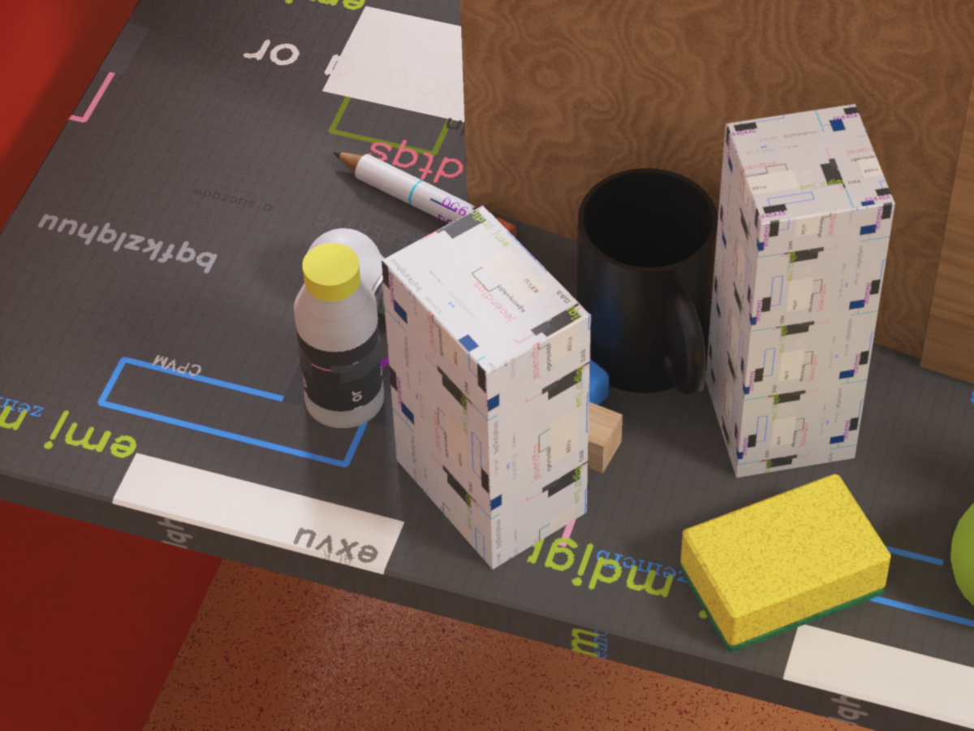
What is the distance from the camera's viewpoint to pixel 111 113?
1.558m

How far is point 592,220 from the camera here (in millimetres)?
1384

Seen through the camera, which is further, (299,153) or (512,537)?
(299,153)

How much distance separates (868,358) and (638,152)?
0.613ft

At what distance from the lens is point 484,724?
2.131m

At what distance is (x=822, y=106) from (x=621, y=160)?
5.67 inches

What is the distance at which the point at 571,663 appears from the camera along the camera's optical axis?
7.110 ft

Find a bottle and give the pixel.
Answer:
[338,339]

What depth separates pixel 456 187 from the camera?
151.3 cm

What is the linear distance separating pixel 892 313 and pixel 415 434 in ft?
0.924

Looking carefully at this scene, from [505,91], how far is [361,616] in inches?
34.64

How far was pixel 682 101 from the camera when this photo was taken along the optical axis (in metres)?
1.357

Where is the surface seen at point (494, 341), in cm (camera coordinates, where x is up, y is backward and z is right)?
(1.2, -122.0, 0.4)

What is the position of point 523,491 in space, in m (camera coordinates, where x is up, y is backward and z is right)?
(-0.066, -1.303, 0.019)

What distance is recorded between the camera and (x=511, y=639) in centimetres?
218.4

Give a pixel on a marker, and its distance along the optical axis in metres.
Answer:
[411, 188], 1.493 metres

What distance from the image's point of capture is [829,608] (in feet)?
4.301

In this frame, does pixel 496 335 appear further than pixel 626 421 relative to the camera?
No

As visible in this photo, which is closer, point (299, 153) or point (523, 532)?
point (523, 532)
